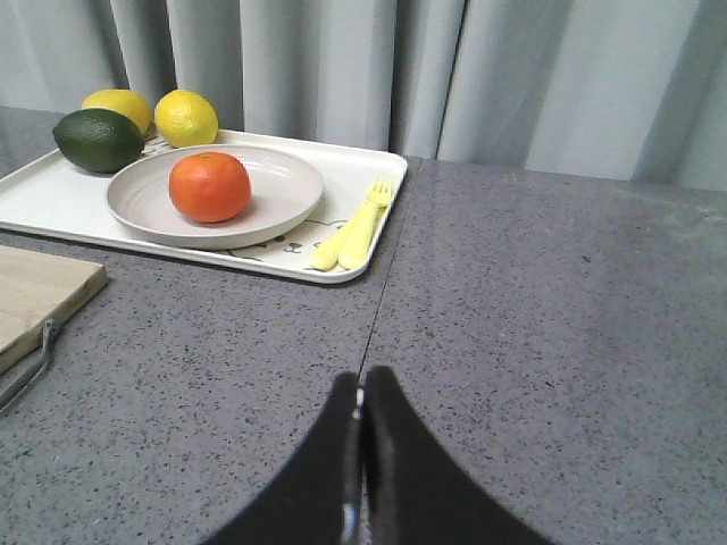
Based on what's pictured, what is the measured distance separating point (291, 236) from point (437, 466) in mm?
441

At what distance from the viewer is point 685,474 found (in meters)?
0.32

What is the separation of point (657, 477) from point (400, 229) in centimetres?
29.5

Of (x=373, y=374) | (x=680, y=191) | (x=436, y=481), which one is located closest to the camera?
(x=436, y=481)

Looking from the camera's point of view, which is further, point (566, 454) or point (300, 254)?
point (300, 254)

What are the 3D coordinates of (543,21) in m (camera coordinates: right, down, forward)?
(0.195, -0.253, 0.599)

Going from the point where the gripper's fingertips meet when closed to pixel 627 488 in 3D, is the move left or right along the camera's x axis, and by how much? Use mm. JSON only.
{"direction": "right", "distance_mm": 142}

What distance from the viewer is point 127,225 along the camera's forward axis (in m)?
0.46

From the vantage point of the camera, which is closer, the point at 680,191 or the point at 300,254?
the point at 300,254

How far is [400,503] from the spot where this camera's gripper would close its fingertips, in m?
0.05

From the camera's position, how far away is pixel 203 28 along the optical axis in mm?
687

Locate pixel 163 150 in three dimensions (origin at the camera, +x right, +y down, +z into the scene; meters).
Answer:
(-0.231, -0.128, 0.660)

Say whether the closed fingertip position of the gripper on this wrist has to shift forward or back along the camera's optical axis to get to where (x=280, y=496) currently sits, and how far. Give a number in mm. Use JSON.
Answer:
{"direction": "back", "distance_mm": 45}

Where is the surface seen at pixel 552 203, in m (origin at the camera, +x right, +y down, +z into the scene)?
(0.204, -0.059, 0.596)

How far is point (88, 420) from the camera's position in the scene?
32.8 centimetres

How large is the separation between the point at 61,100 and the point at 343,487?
2.657 feet

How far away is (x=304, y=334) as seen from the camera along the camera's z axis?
0.40 meters

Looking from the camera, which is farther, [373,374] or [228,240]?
[228,240]

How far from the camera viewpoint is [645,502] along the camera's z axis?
0.30 meters

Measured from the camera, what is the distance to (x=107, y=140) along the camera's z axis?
1.857ft

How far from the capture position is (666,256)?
516mm

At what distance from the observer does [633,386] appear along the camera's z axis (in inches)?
14.65

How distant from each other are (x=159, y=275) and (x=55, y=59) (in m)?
0.43

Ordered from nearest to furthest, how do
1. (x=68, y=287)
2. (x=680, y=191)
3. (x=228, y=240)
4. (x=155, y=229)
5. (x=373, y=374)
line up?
(x=373, y=374) < (x=68, y=287) < (x=228, y=240) < (x=155, y=229) < (x=680, y=191)

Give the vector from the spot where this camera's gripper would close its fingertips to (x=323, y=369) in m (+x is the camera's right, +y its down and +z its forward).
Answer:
(-0.027, 0.041, 0.255)

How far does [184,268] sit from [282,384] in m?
0.16

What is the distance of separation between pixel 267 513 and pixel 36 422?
32.0 cm
